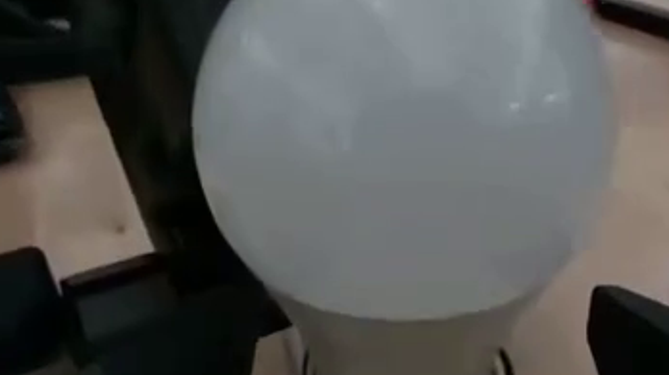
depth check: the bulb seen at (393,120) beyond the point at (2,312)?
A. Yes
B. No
B. No

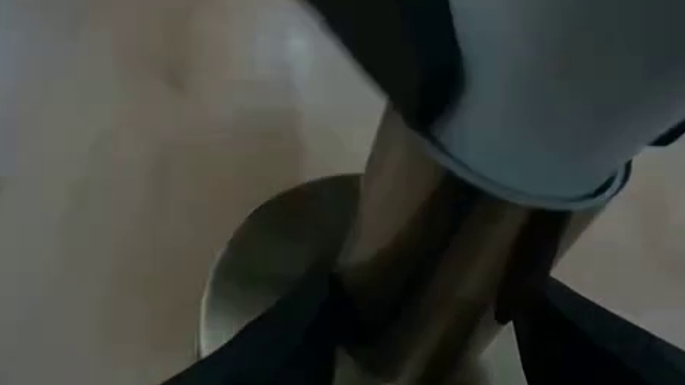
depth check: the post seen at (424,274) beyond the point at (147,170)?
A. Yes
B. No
B. No

